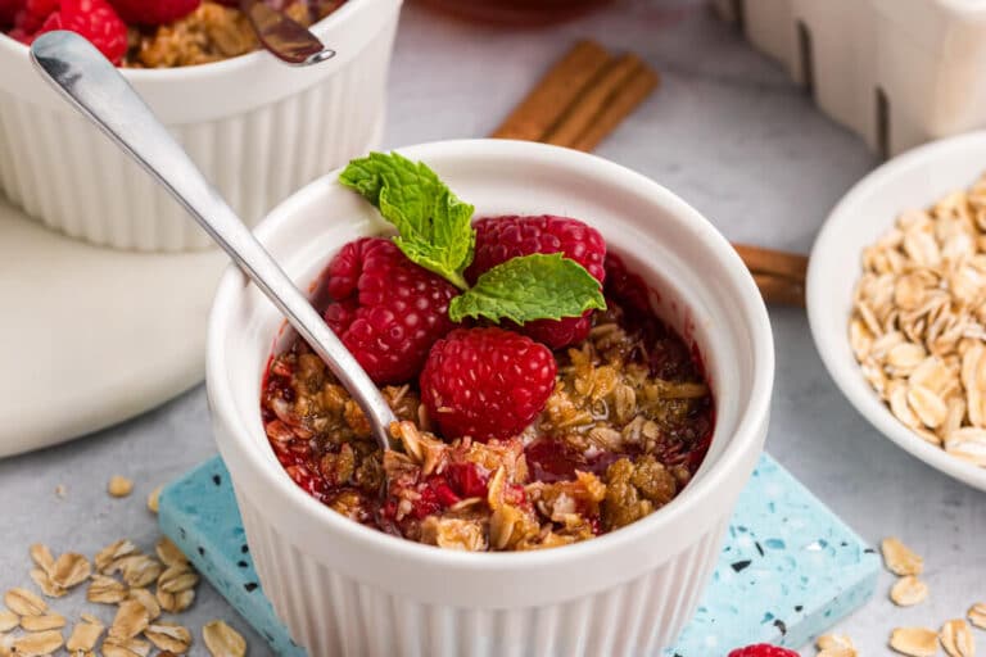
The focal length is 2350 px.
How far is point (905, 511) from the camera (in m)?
0.453
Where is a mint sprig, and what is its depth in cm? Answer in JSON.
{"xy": [457, 240], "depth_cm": 39.8}
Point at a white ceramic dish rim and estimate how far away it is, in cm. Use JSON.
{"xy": [511, 560], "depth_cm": 35.6}
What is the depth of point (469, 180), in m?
0.415
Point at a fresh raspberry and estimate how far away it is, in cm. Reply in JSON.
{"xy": [387, 308], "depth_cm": 39.4}
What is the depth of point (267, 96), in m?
0.449
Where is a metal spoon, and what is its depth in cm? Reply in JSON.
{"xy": [197, 196], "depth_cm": 39.6}
